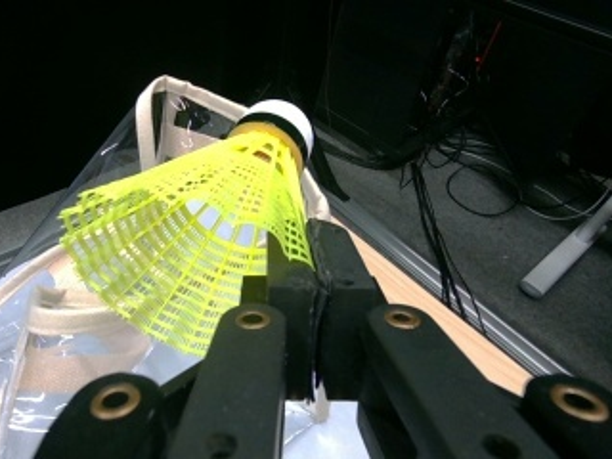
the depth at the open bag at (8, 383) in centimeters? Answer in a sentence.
The distance between the lens and the open bag at (8, 383) is 21.9 centimetres.
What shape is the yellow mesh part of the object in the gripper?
It is shaped like a flared cone.
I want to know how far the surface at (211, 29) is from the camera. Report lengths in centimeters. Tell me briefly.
The surface at (211, 29) is at a depth of 124.2 centimetres.
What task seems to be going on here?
Moving a shuttlecock into or out of a bag
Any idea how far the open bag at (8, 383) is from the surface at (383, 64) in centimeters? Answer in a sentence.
Taking depth into account, the open bag at (8, 383) and the surface at (383, 64) are 150.8 centimetres apart.
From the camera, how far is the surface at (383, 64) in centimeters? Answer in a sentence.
The estimated depth of the surface at (383, 64) from the camera is 149.6 centimetres.
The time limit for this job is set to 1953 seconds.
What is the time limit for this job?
The time limit is 1953 seconds.
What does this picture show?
A black gripper holds a yellow shuttlecock above a clear bag with beige trim, with a dark floor and loose cables in the background.
